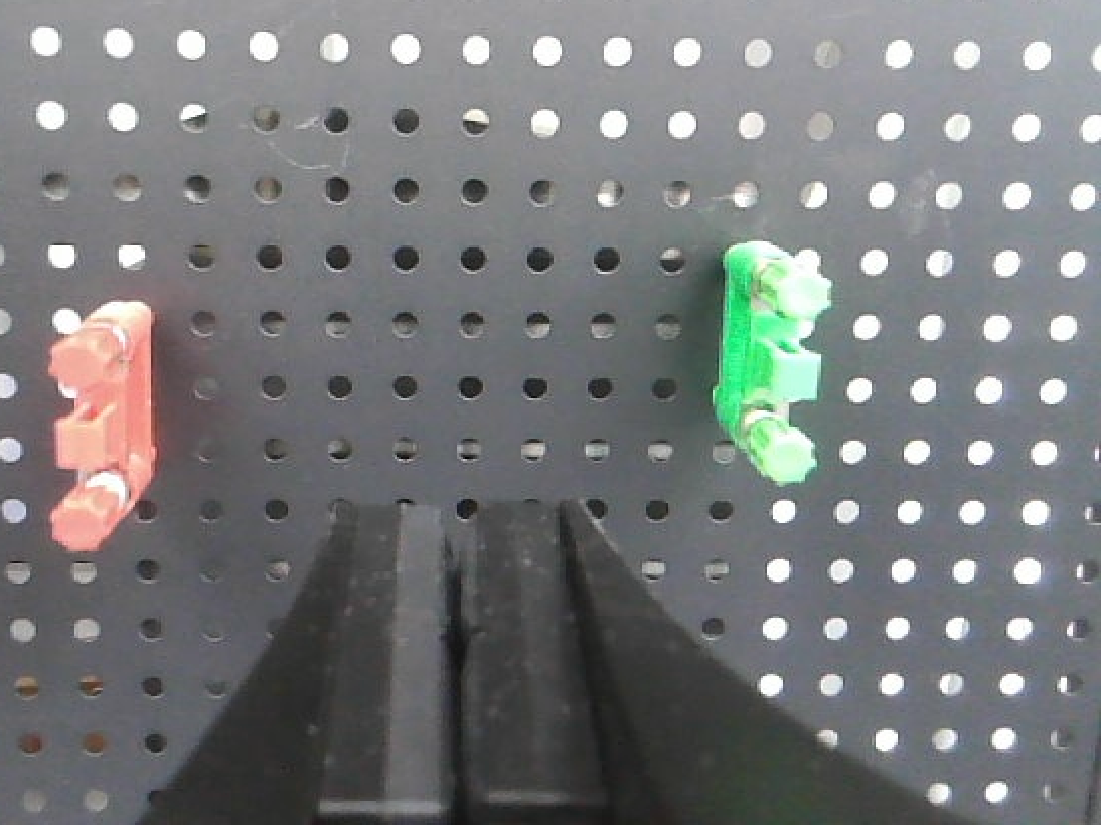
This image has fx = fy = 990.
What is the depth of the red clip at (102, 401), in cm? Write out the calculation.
Actual size ≈ 5.2 cm
Endpoints: (101, 307), (104, 542)
Size in pixels = √((104 - 101)² + (542 - 307)²) = 235 px
Distance from the camera = focal length · actual size / size in pixels = 990 · 5.2 / 235 = 21.9 cm
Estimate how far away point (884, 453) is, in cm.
25.0
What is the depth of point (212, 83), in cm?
23.1
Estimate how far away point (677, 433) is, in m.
0.25
